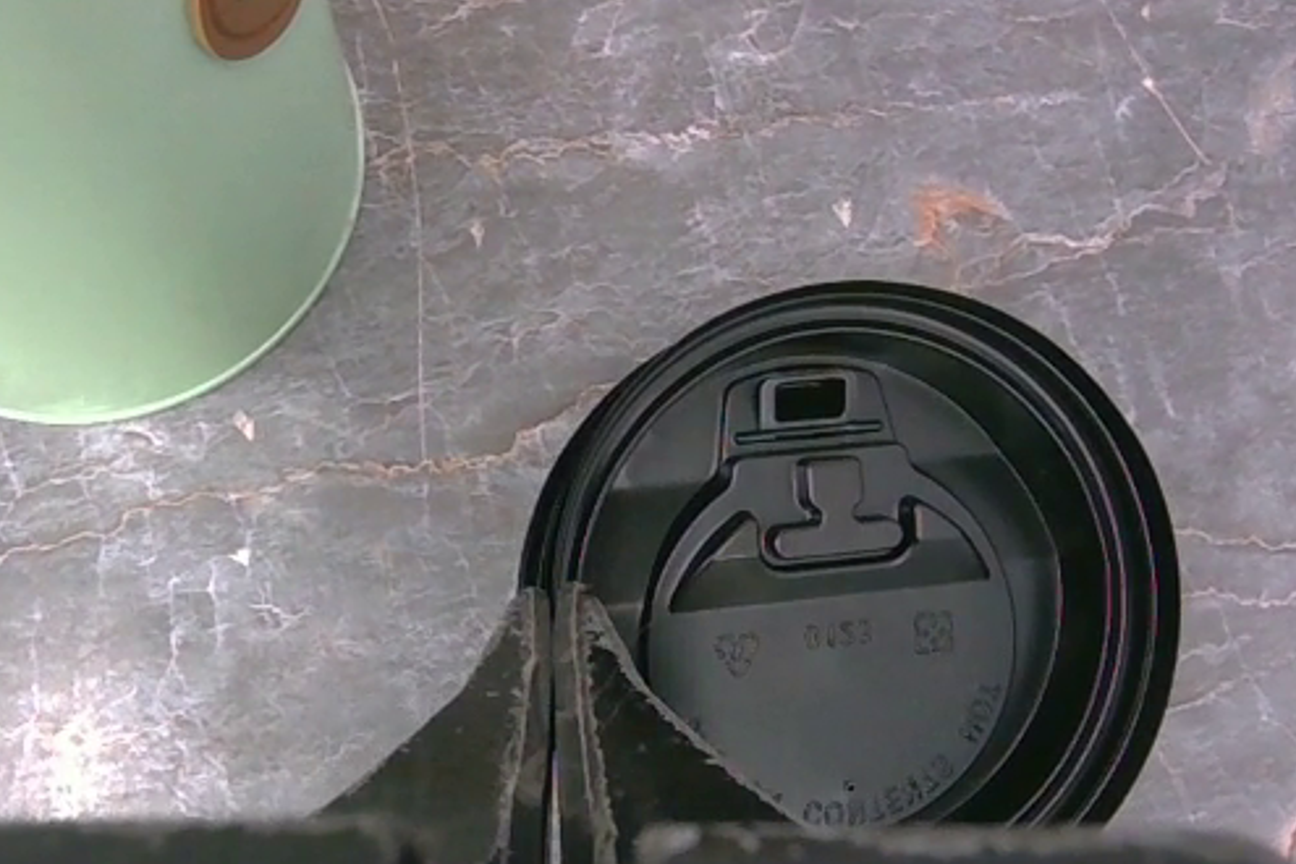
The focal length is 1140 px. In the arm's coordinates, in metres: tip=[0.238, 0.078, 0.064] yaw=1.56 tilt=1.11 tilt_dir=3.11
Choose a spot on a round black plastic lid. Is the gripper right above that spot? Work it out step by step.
Round black plastic lid: pixel (854, 514)
Going straight down, the gripper lands at: (547, 655)
Offset right in the image ≈ 0.043 m
Offset up in the image ≈ 0.017 m
Image right, in the arm's axes = (cos(yaw), sin(yaw)) = (cos(1.56), sin(1.56)) = (0.011, 1.000)
Image up, in the arm's axes = (-sin(yaw), cos(yaw)) = (-1.000, 0.011)
Move = offset right · image right + offset up · image up = 0.043 · (0.011, 1.000) + 0.017 · (-1.000, 0.011) = (-0.017, 0.043) m
New position = tip + move = (0.238, 0.078) + (-0.017, 0.043) = (0.221, 0.121) m
Length of the move = √((-0.017)² + 0.043²) = 0.046 m
Lined up (within 0.02 m)? 0.046 ≥ 0.02, so no
